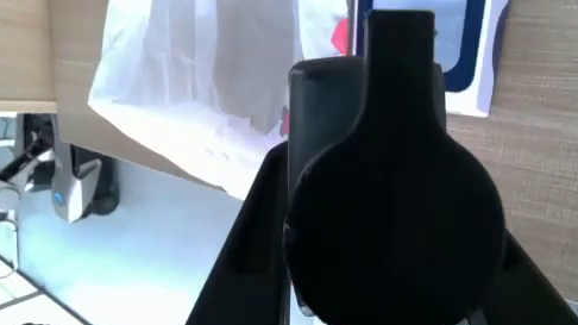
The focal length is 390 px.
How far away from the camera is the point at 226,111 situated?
16.90 inches

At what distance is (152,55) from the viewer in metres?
0.42

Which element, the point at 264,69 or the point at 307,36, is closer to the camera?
the point at 307,36

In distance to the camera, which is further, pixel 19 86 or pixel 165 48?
pixel 19 86

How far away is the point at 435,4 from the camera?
23.3 centimetres

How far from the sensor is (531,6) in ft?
0.83

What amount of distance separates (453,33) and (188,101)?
0.952 feet

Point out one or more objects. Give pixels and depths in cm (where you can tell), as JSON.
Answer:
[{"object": "dark box", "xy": [393, 200]}, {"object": "bag", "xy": [203, 69], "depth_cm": 43.0}, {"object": "scanner", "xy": [471, 22], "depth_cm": 22.5}]

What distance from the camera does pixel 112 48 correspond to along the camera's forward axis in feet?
1.33

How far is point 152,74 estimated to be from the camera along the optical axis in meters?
0.42

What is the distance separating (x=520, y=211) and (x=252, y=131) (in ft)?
0.84

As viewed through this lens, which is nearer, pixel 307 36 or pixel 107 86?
pixel 307 36

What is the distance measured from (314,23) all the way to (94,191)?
193.6 centimetres

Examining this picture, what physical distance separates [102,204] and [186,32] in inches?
70.95

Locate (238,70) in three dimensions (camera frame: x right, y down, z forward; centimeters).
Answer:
(-5.2, -9.5, 41.7)

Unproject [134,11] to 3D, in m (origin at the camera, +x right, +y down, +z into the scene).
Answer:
(-0.148, -0.145, 0.393)

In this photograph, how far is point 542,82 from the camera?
0.25 m

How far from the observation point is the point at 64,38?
26.38 inches
